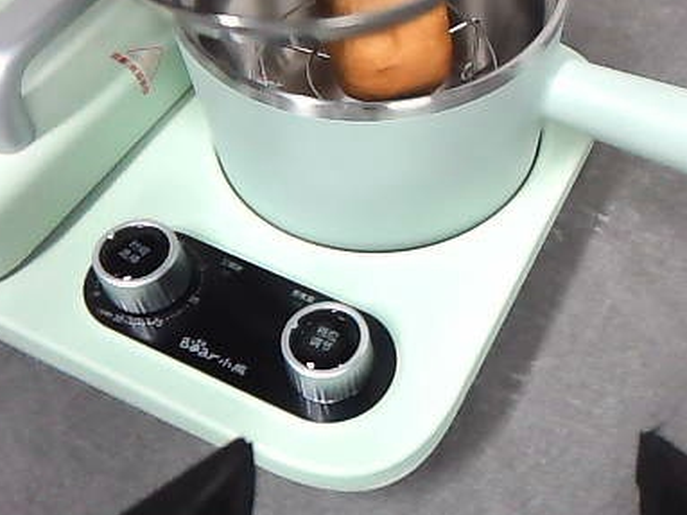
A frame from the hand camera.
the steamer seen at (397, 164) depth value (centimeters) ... 30.0
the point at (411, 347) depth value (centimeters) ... 32.0
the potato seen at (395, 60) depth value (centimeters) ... 31.6
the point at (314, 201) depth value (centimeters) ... 32.7
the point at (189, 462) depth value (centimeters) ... 36.0
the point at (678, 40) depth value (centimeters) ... 49.0
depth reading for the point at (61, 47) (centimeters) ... 35.3
